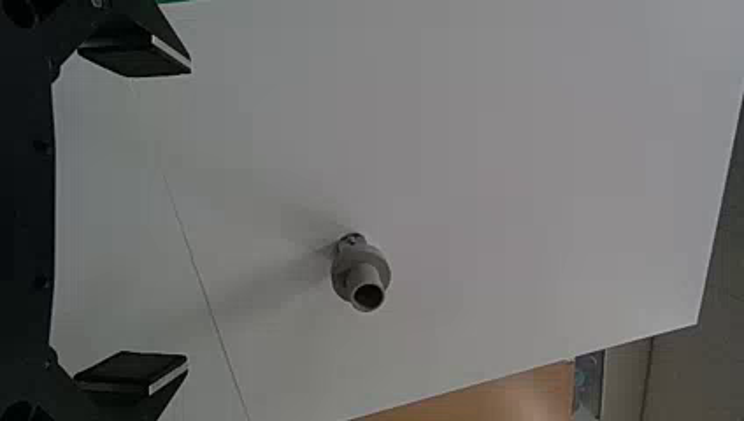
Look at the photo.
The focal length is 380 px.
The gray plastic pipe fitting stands 11.7 cm high.
